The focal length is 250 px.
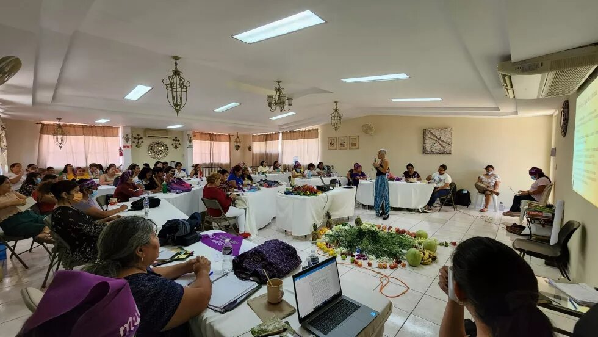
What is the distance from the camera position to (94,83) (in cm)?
419

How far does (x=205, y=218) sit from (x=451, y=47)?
12.9 ft

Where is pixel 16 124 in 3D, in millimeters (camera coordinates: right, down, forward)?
(-8276, -1277, 7332)

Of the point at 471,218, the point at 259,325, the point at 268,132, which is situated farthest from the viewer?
the point at 268,132

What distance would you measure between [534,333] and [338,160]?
28.7 ft

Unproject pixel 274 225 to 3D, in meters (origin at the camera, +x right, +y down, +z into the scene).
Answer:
(-0.50, 1.16, 5.09)

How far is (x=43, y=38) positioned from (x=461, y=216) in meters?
7.42

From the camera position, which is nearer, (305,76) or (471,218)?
(305,76)

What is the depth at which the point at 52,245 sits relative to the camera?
4.15 metres

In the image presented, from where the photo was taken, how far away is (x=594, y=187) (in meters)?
1.98

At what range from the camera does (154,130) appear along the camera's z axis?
964 centimetres

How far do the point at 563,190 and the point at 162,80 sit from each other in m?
6.42

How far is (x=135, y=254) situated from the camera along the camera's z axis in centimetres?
120

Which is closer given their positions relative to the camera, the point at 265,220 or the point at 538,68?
the point at 538,68

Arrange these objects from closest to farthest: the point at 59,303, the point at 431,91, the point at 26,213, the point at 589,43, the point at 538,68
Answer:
the point at 59,303, the point at 589,43, the point at 538,68, the point at 26,213, the point at 431,91

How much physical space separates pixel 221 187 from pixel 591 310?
4.47 metres

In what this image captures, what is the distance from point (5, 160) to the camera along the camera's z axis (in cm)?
642

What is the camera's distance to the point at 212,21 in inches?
85.1

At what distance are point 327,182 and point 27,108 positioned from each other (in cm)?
716

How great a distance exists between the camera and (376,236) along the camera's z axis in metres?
3.97

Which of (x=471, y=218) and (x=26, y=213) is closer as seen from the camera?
(x=26, y=213)

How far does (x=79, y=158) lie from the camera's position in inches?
328

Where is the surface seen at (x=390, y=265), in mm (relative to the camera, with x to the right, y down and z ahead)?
(1161, 1231, 3189)
